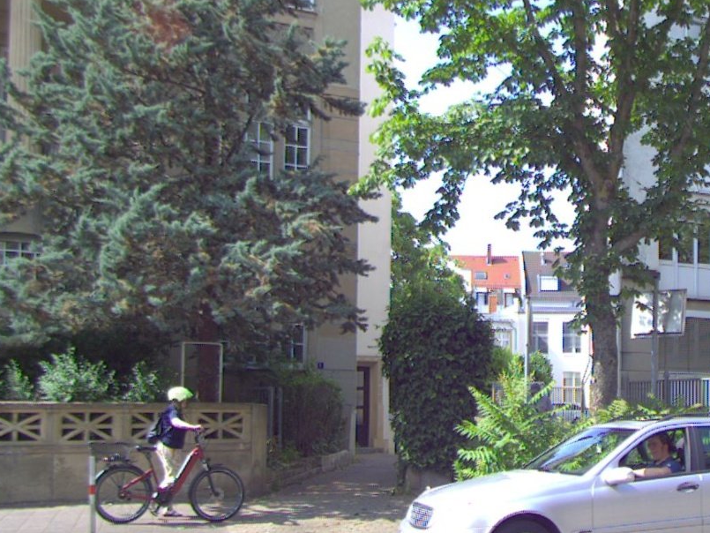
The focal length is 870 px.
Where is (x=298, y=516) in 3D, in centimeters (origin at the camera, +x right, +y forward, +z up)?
(-75, 1157, -319)

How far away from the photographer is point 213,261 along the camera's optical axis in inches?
495

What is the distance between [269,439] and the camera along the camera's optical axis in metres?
15.7

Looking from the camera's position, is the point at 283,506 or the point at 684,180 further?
the point at 283,506

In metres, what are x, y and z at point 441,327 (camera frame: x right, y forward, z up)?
(1.42, 14.22, -0.96)

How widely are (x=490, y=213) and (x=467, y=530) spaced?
830 centimetres

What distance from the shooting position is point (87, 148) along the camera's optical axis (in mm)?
13049

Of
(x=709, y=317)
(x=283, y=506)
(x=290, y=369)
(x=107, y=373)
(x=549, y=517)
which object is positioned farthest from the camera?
(x=709, y=317)

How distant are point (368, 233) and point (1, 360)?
535 inches

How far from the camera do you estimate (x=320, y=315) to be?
13098 millimetres

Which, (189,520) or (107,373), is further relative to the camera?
(107,373)

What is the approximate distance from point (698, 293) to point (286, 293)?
1525cm

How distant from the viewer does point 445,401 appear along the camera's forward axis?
1434 cm

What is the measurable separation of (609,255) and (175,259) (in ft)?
19.9

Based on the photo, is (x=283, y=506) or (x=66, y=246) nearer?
(x=283, y=506)

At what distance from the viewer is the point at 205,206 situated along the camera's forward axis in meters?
13.6

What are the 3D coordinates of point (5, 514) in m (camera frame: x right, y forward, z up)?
(-4.43, 11.78, -3.08)

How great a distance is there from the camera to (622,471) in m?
6.86

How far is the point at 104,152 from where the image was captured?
46.6ft

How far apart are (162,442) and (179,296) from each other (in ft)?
6.24

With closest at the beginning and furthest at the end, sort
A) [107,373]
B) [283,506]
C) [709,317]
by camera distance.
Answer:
[283,506] → [107,373] → [709,317]

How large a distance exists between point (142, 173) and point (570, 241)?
6309 millimetres

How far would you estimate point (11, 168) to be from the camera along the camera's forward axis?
13302mm
